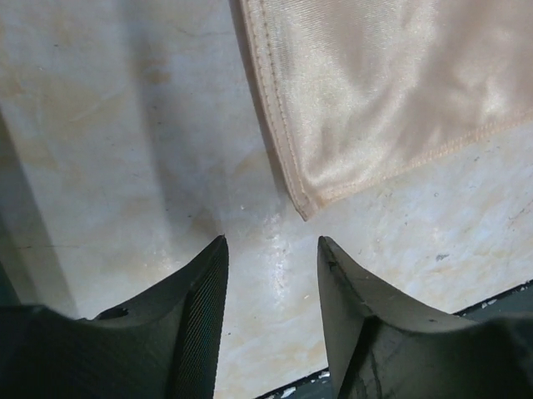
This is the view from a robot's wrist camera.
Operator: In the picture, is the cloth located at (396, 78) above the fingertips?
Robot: Yes.
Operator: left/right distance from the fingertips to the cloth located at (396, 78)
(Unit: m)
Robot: Right by 0.049 m.
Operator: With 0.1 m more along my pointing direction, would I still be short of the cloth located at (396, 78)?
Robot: No.
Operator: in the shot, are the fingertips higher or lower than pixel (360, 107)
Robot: Lower.
